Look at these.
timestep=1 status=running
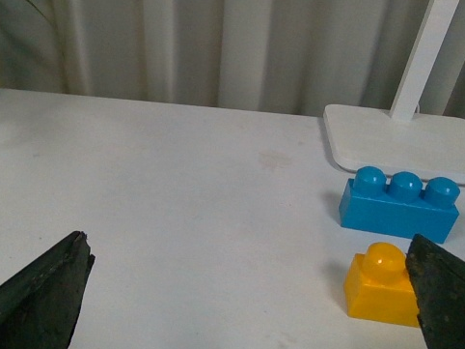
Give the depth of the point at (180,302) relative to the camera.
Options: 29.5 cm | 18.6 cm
29.5 cm
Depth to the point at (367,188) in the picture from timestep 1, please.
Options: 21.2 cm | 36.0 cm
36.0 cm
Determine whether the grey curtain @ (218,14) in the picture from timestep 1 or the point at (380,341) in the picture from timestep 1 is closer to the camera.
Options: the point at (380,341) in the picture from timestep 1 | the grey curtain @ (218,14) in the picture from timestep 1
the point at (380,341) in the picture from timestep 1
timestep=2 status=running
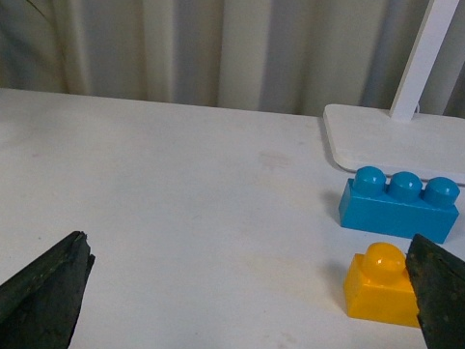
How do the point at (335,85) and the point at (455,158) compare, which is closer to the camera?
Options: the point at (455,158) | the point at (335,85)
the point at (455,158)
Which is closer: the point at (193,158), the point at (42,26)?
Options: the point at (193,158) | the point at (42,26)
the point at (193,158)
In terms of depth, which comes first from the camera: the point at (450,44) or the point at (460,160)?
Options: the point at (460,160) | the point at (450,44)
the point at (460,160)
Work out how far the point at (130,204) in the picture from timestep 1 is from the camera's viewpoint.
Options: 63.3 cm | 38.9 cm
38.9 cm
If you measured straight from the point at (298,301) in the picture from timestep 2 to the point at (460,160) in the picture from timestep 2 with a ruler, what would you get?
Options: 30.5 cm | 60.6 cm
30.5 cm
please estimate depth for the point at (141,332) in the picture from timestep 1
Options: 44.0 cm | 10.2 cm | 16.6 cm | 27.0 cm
27.0 cm
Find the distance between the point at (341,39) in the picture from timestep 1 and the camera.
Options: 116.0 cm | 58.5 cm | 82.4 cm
58.5 cm
